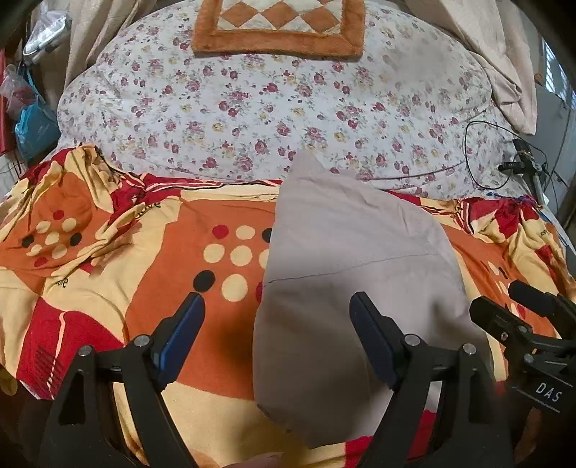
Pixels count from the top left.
Is it more than 40 centimetres from the camera to point (244, 288)? Answer yes or no.
Answer: No.
is there a floral quilt here
Answer yes or no.
Answer: Yes.
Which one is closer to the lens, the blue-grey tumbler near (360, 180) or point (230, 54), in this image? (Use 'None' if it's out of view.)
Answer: None
Tell me the distance between the camera and point (238, 144). No need to be exact. Spell it out.
Answer: Forty-two centimetres.
Estimate the real-world distance between the grey garment near (353, 274) and point (430, 288). No need to be exact. Spell it out. (Use 'None' if it's out of view.)
Answer: Eight centimetres.
